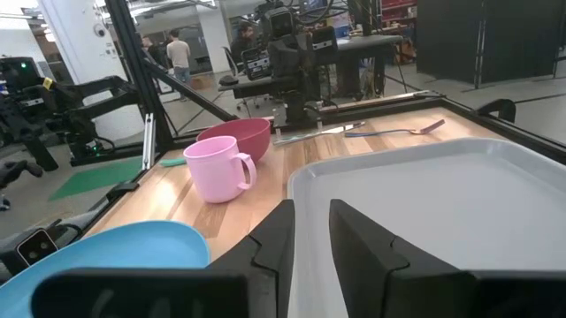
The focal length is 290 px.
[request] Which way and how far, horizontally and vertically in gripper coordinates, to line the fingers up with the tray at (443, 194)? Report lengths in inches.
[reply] right by 7.9 in and down by 4.8 in
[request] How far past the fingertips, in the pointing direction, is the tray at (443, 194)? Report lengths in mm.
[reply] 247 mm
